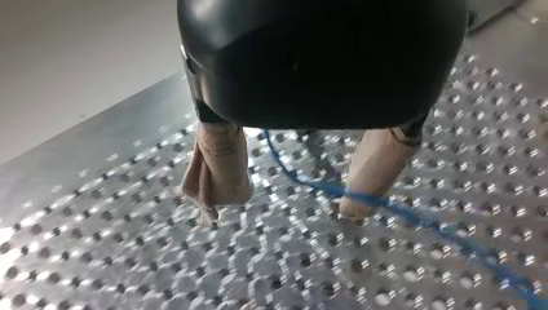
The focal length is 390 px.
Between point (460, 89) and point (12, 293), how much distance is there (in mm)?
313

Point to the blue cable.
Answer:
[401,209]

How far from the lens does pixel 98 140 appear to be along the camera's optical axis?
288 mm

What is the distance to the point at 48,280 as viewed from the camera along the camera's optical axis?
0.745 feet

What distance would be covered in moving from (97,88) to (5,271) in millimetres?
156

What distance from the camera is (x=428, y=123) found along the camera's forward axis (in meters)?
0.264

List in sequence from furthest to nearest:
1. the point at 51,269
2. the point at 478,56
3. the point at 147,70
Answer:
the point at 147,70
the point at 478,56
the point at 51,269

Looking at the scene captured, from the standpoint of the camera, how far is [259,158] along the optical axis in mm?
263

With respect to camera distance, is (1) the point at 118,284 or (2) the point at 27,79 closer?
(1) the point at 118,284

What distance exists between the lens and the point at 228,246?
0.748 ft

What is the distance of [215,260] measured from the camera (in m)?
0.224

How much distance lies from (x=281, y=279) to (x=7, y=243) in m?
0.174

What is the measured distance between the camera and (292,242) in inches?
8.86

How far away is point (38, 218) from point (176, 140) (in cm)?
10.1

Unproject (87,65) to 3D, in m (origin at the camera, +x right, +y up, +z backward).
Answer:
(-0.166, 0.089, -0.343)

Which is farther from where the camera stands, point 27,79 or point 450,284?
point 27,79

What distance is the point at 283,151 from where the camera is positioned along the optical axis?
26.4cm

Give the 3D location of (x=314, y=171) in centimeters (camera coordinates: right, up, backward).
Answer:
(2.3, -0.3, -25.2)
